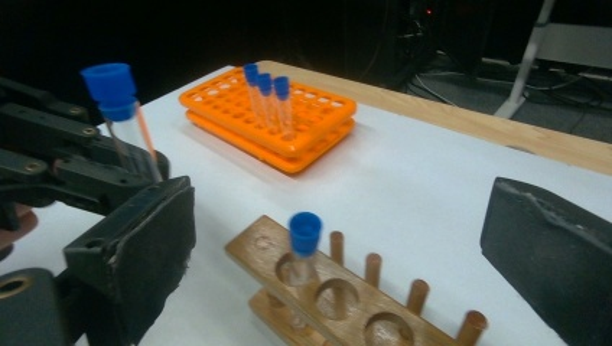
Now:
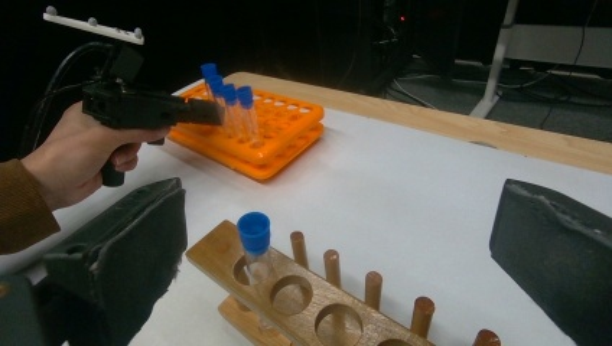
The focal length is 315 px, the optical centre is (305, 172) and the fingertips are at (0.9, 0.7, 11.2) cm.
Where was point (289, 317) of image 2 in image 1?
[334, 322]
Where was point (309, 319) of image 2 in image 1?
[358, 327]
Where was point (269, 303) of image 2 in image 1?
[312, 304]
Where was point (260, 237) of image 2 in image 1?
[312, 239]
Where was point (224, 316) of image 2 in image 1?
[254, 310]
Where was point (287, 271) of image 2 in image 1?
[333, 274]
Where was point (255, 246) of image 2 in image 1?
[305, 248]
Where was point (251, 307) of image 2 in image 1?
[291, 306]
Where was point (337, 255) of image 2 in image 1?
[379, 260]
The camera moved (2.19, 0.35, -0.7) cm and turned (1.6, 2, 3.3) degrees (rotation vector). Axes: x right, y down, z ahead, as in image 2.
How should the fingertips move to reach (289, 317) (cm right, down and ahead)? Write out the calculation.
Same point in image 1: (334, 322)
Lens distortion: small
Without the rotation = (334, 322) rotated by (-1.6, -2, -3.3) degrees = (332, 331)
Parallax in x = 332 - 289 = 43 px
Pixels from centre = 332 - 305 = 27 px
Depth = (focal length × move right - pixels from centre × move ahead) / parallax = (315 × 2.19 - 27 × (-0.7)) / 43 = (689.85 - (-18.9)) / 43 = 708.75 / 43 = 16.5 cm
Right of the camera = (x - centre x) × depth / focal length = (289 - 305) × 16.5 / 315 = -0.8 cm
Down from the camera = (y - centre y) × depth / focal length = (317 - 172) × 16.5 / 315 = 7.6 cm
Offset = (right, down, depth) - fingertips = (-0.8, 7.6, 16.5) - (0.9, 0.7, 11.2) = (-1.7, 6.9, 5.3) cm
Would the fingertips close on that exact spot? no
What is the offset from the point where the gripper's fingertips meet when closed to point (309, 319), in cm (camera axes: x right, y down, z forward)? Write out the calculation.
Same point in image 1: (358, 327)
Lens distortion: small
Without the rotation = (358, 327) rotated by (-1.6, -2, -3.3) degrees = (357, 334)
Parallax in x = 357 - 309 = 48 px
Pixels from centre = 357 - 305 = 52 px
Depth = (focal length × move right - pixels from centre × move ahead) / parallax = (315 × 2.19 - 52 × (-0.7)) / 48 = (689.85 - (-36.4)) / 48 = 726.25 / 48 = 15.1 cm
Right of the camera = (x - centre x) × depth / focal length = (309 - 305) × 15.1 / 315 = 0.2 cm
Down from the camera = (y - centre y) × depth / focal length = (319 - 172) × 15.1 / 315 = 7.0 cm
Offset = (right, down, depth) - fingertips = (0.2, 7.0, 15.1) - (0.9, 0.7, 11.2) = (-0.7, 6.3, 3.9) cm
Would the fingertips close on that exact spot? no
